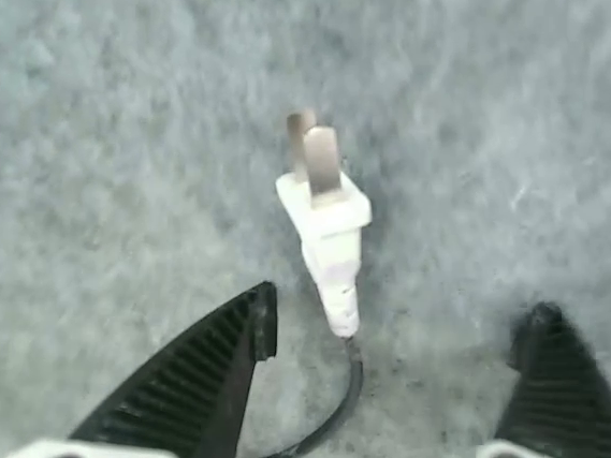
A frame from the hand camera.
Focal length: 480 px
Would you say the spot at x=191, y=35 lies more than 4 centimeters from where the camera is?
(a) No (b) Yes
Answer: (b) Yes
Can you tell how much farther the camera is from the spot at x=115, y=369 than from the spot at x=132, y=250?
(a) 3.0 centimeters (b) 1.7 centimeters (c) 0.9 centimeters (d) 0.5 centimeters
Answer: (a) 3.0 centimeters
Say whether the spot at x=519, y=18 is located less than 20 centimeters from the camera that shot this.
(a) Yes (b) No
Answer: (a) Yes
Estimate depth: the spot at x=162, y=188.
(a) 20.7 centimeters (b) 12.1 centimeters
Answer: (b) 12.1 centimeters
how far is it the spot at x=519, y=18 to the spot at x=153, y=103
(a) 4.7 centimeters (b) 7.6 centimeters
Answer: (b) 7.6 centimeters
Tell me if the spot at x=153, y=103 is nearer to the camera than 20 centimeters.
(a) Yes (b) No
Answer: (a) Yes
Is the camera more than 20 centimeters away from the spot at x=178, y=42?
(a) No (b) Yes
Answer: (a) No
